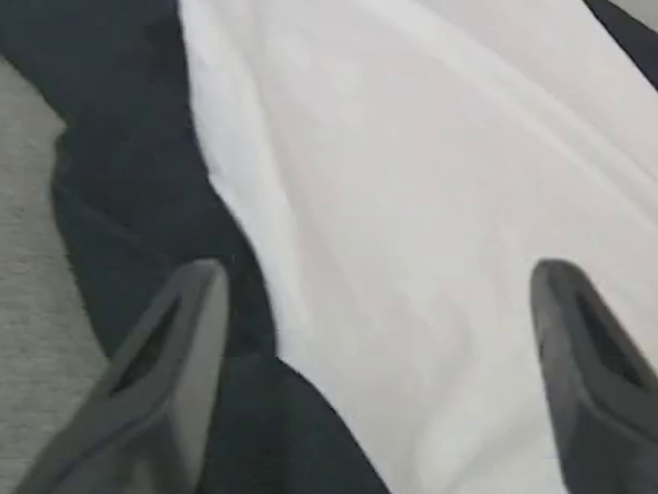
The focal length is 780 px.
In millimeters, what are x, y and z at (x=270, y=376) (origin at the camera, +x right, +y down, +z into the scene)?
(-16, 34, 219)

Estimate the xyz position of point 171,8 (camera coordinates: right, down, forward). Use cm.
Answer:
(-6.4, -9.6, 31.8)

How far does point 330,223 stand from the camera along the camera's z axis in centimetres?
28.0

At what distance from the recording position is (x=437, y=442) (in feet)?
0.801

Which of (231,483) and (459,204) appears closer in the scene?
(231,483)

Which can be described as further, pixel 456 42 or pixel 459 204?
pixel 456 42

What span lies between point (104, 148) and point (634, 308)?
0.676ft

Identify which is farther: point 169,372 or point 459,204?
point 459,204

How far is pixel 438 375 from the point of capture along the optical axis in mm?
258

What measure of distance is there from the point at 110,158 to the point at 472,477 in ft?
0.485

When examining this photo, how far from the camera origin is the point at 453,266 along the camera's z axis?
0.288 m

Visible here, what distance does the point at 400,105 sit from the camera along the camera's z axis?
0.346 meters

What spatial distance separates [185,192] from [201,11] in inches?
3.66

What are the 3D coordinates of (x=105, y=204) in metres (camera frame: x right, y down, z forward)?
(-0.065, -0.013, 0.235)

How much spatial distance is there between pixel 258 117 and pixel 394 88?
10.4 cm

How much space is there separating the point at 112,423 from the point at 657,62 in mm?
454

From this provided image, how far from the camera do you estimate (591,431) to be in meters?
0.083

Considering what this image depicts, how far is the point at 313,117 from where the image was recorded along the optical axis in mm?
317

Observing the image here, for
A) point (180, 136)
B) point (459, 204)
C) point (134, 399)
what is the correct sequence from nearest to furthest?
1. point (134, 399)
2. point (180, 136)
3. point (459, 204)

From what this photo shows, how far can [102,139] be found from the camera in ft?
0.842

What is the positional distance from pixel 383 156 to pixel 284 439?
0.139m

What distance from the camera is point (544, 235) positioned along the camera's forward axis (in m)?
0.318

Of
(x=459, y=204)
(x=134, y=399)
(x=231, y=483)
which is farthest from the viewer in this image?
(x=459, y=204)
